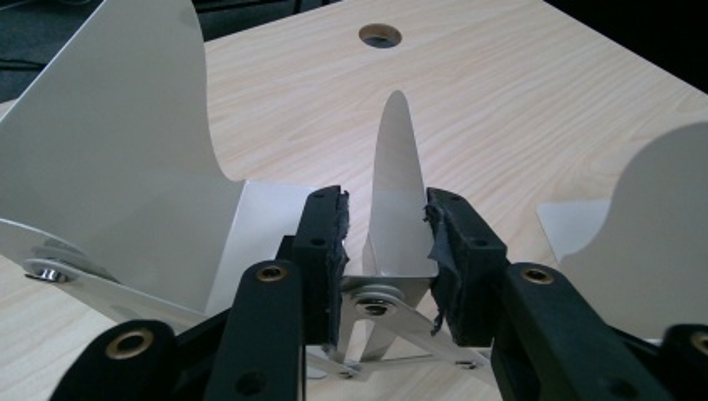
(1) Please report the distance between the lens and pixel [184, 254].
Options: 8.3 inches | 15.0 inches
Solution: 8.3 inches
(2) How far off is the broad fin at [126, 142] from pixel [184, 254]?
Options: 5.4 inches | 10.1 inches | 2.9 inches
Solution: 2.9 inches
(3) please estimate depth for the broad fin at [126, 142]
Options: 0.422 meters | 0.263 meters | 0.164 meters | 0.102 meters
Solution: 0.164 meters
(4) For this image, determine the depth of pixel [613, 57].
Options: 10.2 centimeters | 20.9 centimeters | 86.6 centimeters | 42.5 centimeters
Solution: 42.5 centimeters
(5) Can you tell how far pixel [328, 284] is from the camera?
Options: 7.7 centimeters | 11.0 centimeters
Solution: 7.7 centimeters
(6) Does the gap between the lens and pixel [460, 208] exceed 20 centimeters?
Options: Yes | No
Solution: No
